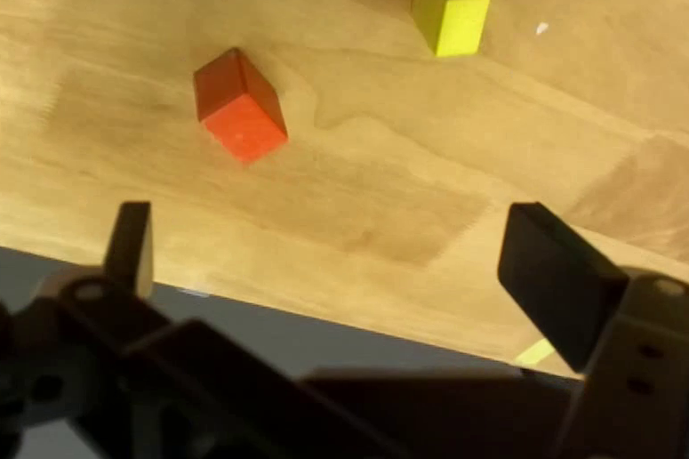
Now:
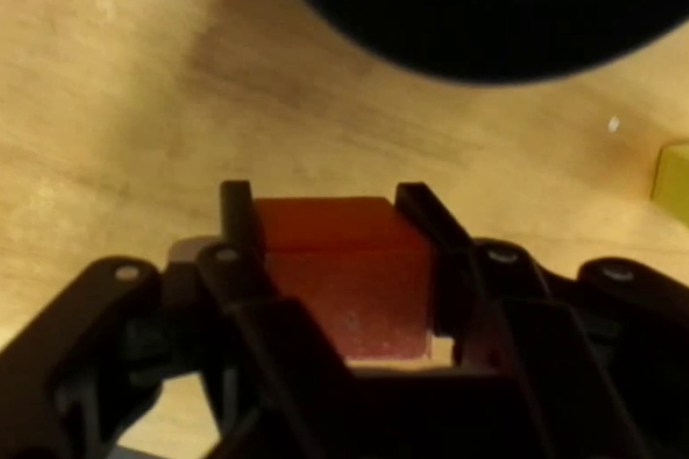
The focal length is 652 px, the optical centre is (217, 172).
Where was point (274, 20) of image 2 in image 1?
out of view
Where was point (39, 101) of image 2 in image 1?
out of view
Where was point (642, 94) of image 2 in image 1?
out of view
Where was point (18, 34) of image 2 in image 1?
out of view
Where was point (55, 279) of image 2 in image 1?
out of view
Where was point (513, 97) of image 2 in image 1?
out of view
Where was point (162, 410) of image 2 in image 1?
out of view
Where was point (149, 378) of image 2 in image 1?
on the gripper
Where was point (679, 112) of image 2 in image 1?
out of view
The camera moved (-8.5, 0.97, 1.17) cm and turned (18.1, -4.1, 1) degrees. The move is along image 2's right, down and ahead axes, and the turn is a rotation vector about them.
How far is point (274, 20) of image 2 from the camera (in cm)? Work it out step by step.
In image 1: out of view, so can't triangulate
Depth by eye ≈ 25.7 cm
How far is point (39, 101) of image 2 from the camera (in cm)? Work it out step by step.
In image 1: out of view, so can't triangulate
Depth by eye ≈ 26.9 cm
